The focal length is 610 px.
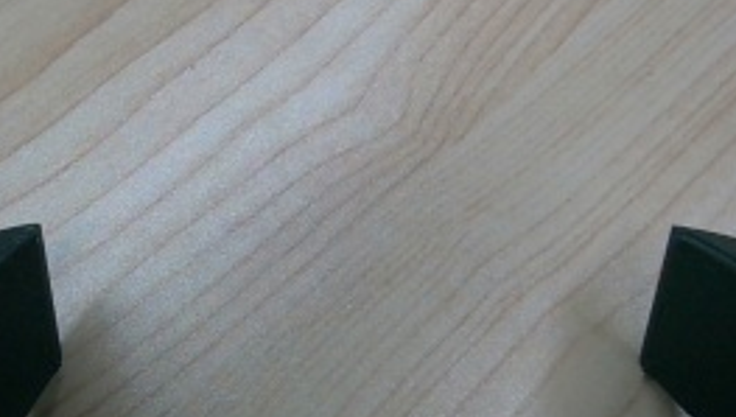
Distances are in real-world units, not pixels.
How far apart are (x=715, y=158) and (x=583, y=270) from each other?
48 millimetres

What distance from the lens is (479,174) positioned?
15.2cm

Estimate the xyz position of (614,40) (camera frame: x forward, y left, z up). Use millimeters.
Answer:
(174, -65, 45)

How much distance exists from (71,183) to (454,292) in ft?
0.31

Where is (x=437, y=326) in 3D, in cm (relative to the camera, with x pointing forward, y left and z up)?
(13.4, -1.5, -2.6)

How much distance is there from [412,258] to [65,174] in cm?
8.5

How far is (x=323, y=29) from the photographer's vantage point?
0.545 feet

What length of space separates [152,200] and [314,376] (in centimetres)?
5.6

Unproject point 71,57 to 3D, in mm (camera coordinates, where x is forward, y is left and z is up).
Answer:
(154, 78, 40)

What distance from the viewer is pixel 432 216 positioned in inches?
5.73

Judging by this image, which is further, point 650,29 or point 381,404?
point 650,29

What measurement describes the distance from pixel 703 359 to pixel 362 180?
0.08 metres

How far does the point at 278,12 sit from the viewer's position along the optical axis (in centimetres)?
16.7

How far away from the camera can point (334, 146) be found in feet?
0.49

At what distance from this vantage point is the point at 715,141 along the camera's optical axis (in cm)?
16.3

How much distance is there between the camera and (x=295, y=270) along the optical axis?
0.14m

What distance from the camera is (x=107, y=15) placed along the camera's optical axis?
0.529 feet

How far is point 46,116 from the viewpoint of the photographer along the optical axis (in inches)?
5.74

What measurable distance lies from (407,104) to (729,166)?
8.0cm
